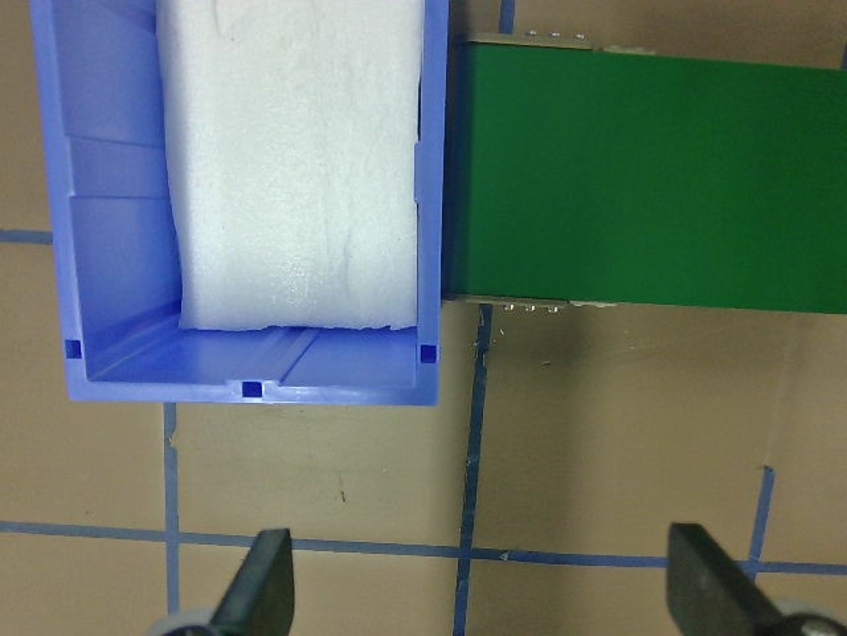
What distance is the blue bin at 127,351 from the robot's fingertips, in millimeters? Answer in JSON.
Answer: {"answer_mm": 287}
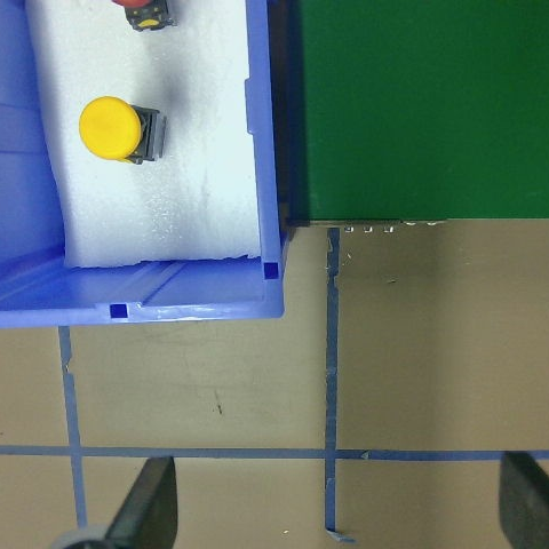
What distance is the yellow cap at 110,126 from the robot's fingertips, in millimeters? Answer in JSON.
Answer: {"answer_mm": 249}
